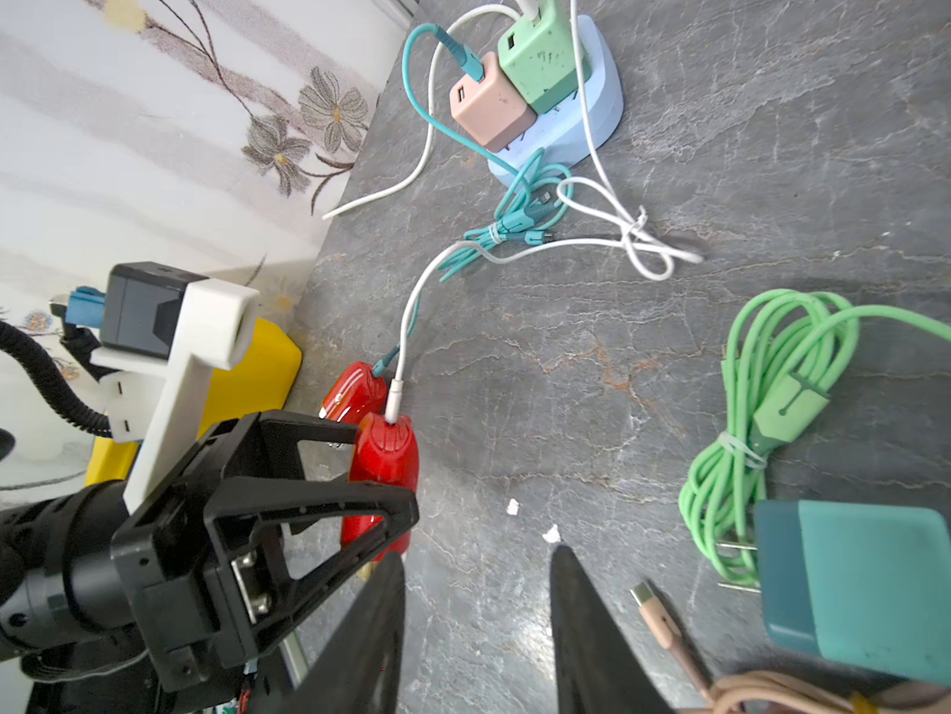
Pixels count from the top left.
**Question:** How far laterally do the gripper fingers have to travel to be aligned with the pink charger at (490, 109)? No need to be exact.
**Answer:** My estimate is 0.01m to the right.

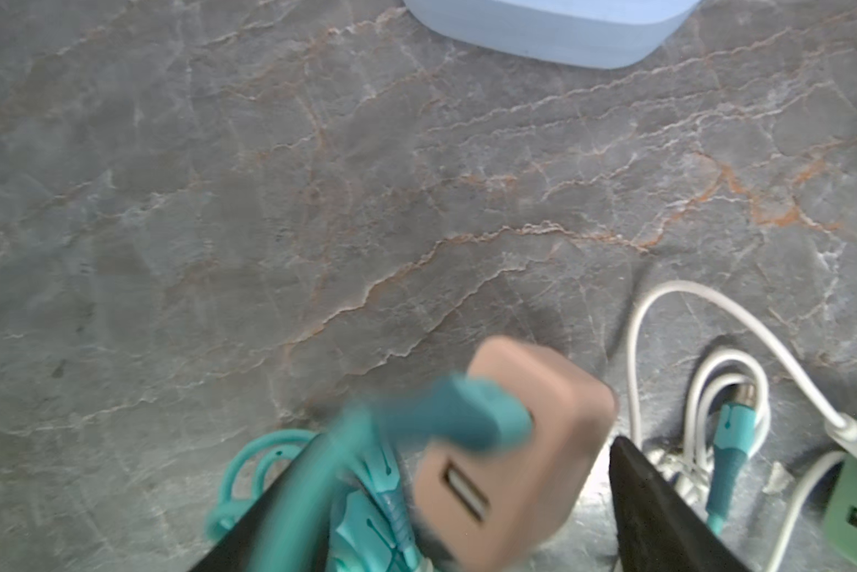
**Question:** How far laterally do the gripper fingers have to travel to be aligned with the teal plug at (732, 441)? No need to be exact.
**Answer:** My estimate is 0.08m to the right.

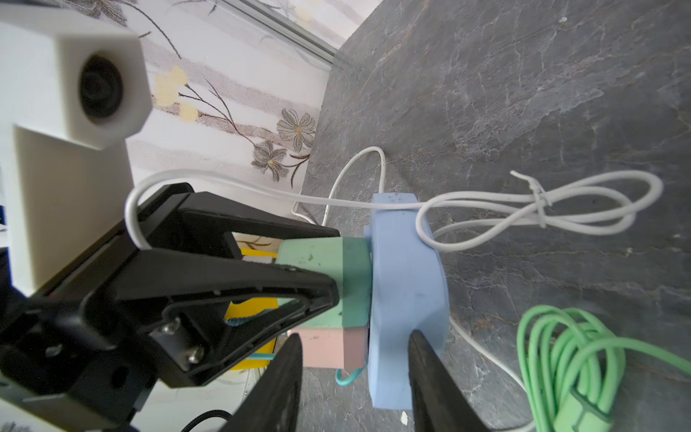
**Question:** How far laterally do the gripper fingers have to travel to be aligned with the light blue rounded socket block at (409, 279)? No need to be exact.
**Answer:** My estimate is 0.02m to the right.

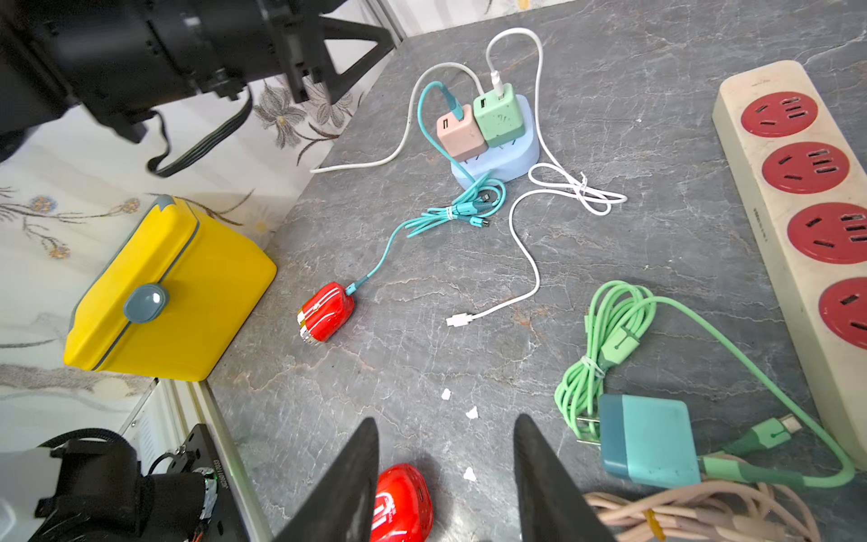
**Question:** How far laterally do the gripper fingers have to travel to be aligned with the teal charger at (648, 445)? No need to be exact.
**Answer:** My estimate is 0.11m to the right.

